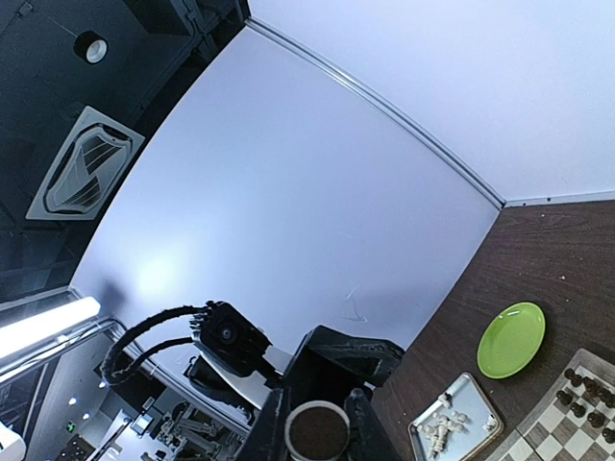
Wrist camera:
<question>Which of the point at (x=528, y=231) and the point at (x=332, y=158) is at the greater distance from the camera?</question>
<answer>The point at (x=332, y=158) lies farther out.</answer>
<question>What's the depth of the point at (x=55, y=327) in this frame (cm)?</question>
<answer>I'd estimate 56.7 cm.</answer>
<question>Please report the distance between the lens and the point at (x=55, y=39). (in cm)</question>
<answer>I'd estimate 130.6 cm.</answer>
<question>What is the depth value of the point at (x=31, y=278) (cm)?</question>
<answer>Estimated at 207.3 cm.</answer>
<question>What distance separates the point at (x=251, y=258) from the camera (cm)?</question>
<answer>Depth: 86.3 cm.</answer>
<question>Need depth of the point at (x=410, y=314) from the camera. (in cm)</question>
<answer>Estimated at 86.4 cm.</answer>
